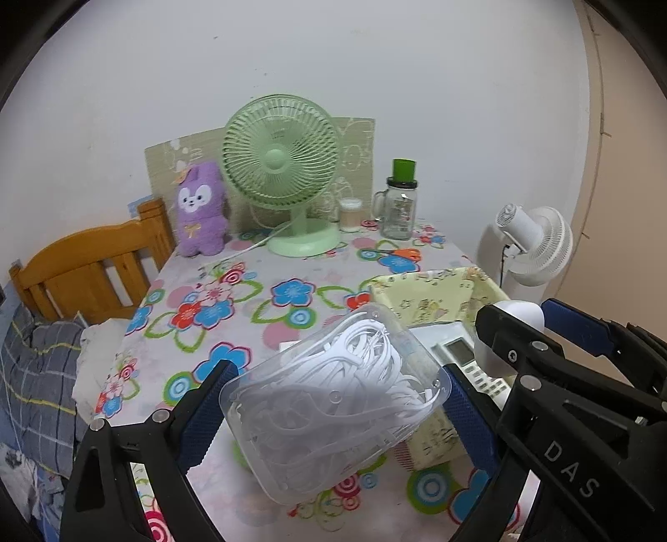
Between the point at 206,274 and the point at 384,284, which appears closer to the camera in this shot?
the point at 384,284

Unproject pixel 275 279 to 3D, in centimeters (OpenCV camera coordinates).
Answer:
(-11.1, -2.2, 46.0)

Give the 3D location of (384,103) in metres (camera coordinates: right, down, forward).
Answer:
(0.121, -0.469, 0.507)

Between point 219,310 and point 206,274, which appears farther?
point 206,274

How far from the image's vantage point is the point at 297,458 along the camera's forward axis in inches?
3.33

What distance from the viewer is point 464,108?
1.723ft

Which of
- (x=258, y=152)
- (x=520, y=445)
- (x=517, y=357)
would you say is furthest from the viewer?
(x=258, y=152)

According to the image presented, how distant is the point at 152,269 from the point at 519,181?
126.2 centimetres

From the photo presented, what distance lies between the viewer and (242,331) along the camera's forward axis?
0.354 metres

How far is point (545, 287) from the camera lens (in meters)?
1.048

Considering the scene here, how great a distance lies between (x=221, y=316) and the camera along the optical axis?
14.98 inches

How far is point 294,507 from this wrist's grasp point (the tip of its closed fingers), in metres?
0.173

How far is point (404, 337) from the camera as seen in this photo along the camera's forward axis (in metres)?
0.112

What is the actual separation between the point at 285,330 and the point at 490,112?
32.76 inches

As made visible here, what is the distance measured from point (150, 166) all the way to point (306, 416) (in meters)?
0.699

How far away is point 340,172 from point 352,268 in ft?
0.936

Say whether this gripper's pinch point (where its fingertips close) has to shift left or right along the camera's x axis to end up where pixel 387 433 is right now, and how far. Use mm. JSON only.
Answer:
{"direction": "right", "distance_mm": 21}

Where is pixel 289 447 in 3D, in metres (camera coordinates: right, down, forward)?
(-0.018, 0.062, 0.087)

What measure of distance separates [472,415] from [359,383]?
0.048 meters

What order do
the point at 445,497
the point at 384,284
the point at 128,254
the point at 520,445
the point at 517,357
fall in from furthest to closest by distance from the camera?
the point at 128,254
the point at 384,284
the point at 445,497
the point at 517,357
the point at 520,445

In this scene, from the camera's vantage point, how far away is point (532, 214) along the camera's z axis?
0.654 m

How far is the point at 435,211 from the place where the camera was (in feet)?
2.359

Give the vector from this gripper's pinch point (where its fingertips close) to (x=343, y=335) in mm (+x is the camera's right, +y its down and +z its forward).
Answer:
(4, -15, -19)

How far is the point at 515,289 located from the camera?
1.047 meters

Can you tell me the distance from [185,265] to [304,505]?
1.733 ft

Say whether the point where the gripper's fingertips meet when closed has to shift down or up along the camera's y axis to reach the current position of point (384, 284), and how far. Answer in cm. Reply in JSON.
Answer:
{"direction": "up", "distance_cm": 4.2}

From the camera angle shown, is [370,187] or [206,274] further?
[370,187]
